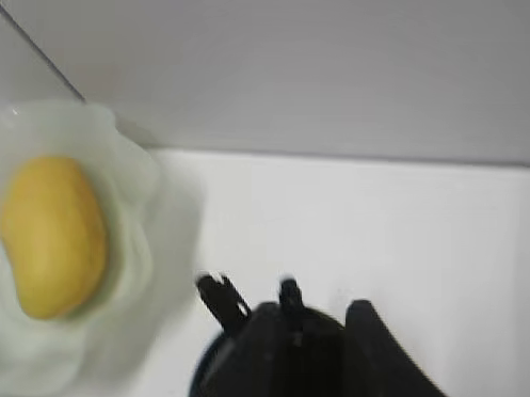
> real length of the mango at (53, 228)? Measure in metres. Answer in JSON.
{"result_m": 0.114}
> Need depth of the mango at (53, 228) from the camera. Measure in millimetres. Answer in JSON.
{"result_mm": 349}
